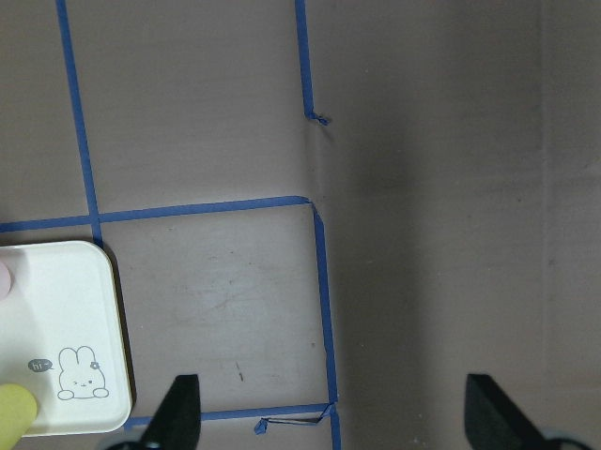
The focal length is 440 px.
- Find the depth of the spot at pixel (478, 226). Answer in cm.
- around 46.3 centimetres
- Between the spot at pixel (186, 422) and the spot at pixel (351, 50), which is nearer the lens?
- the spot at pixel (186, 422)
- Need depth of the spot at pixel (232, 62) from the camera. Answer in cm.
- around 44.2 centimetres
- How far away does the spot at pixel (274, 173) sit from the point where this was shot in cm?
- around 45.9 centimetres
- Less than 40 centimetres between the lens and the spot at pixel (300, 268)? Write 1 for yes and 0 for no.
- 0
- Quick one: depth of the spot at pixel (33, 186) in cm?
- around 46.6 centimetres
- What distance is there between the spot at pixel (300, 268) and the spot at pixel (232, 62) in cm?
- around 22.6 centimetres
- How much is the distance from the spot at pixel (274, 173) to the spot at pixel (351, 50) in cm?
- around 14.7 centimetres
